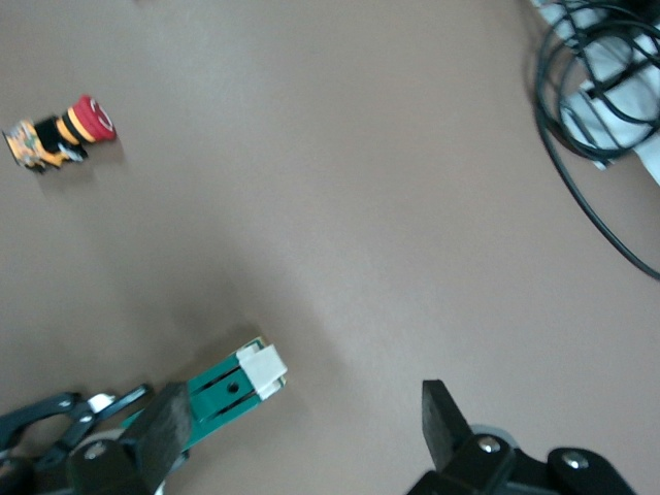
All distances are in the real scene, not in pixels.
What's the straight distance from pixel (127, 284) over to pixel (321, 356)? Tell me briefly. Roughly 18 cm in a straight line.
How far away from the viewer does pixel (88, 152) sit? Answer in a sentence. Pixel (88, 152) sits about 36 cm away.
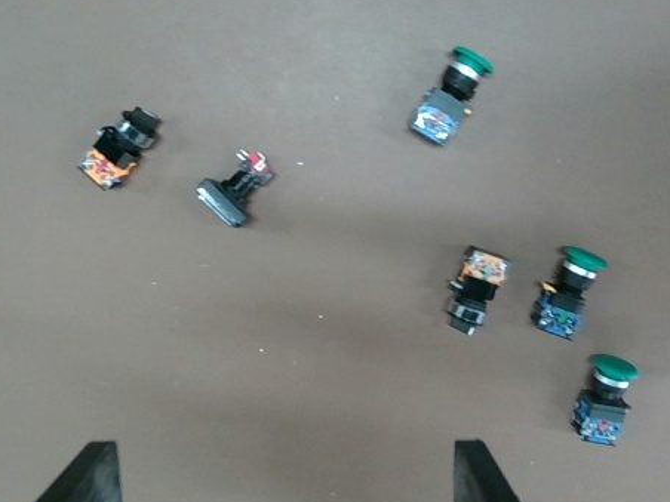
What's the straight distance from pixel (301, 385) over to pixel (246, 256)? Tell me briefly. Roughly 14 cm in a straight line.
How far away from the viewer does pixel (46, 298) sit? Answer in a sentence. Pixel (46, 298) sits about 56 cm away.
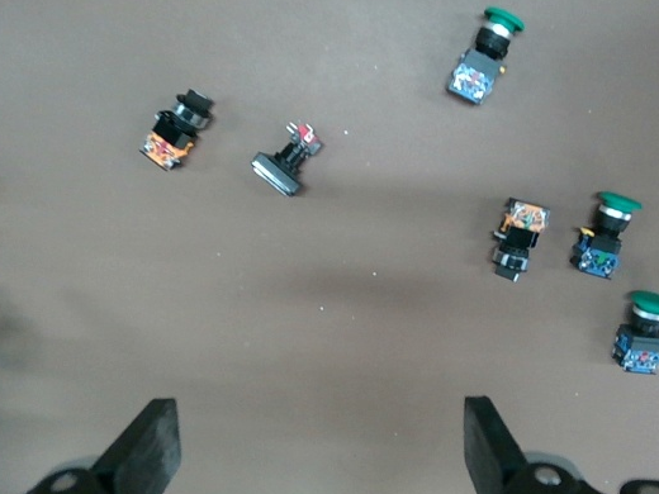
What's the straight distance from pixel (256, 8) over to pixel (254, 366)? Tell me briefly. Roughly 37 cm in a straight line.
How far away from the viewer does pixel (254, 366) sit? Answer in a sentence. Pixel (254, 366) sits about 55 cm away.
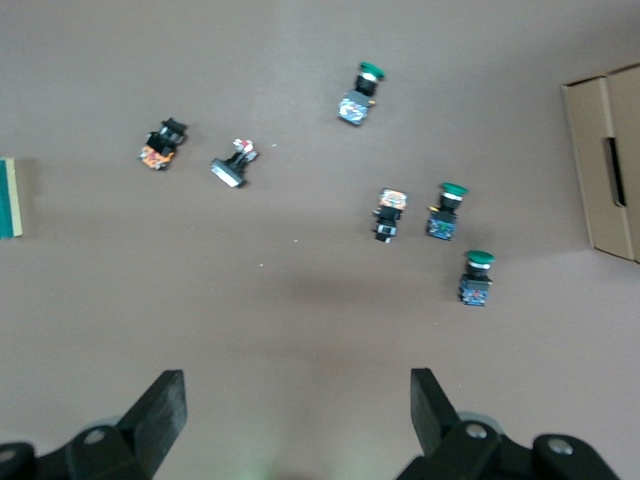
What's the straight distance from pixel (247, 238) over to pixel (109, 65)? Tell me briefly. Roughly 32 cm in a straight line.
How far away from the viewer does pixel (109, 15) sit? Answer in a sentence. Pixel (109, 15) sits about 55 cm away.
